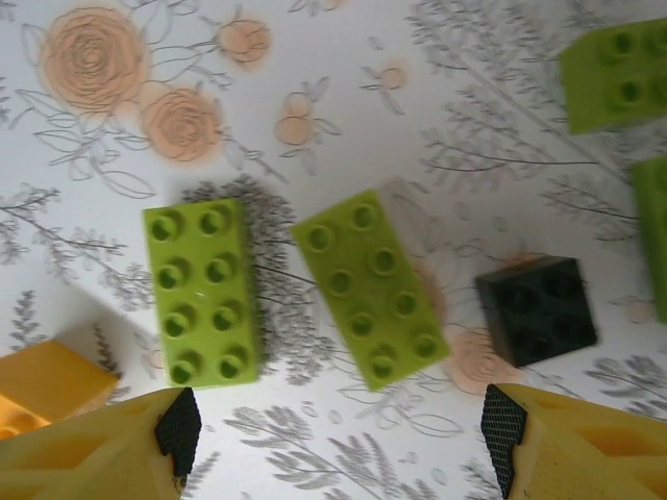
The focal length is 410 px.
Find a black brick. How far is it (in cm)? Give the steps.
Location: (537, 309)
Opposite edges: (487, 325), (585, 296)
Span in the image = √((585 - 487)² + (325 - 296)²) = 102 px
Real span ≈ 3.4 cm
Depth = focal length · real span / span in the image = 410 · 3.4 / 102 = 13.7 cm
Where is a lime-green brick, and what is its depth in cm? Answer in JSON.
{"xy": [200, 293], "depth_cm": 13.6}
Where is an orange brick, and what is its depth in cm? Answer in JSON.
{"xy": [47, 385], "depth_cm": 13.2}
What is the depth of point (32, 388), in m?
0.128
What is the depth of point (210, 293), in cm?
13.6
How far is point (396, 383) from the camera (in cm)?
15.9
